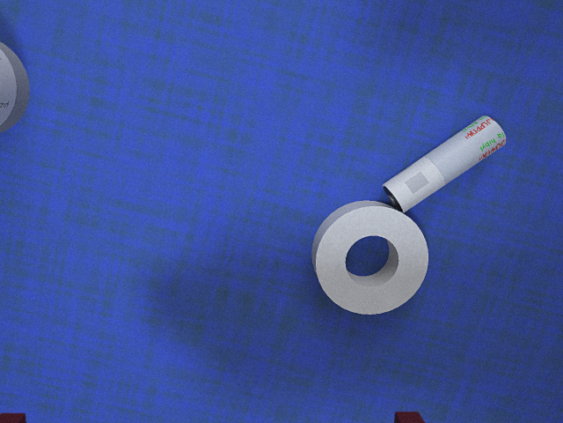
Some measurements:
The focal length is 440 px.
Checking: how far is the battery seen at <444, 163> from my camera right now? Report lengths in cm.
Roughly 25.8 cm from the viewpoint.

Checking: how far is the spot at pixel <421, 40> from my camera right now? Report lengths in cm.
Roughly 26.4 cm from the viewpoint.

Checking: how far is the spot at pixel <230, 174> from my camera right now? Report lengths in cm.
Roughly 27.2 cm from the viewpoint.

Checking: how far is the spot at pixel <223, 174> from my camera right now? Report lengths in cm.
Roughly 27.2 cm from the viewpoint.

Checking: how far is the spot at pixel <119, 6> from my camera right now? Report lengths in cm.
Roughly 25.0 cm from the viewpoint.

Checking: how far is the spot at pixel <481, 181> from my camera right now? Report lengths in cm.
Roughly 28.2 cm from the viewpoint.

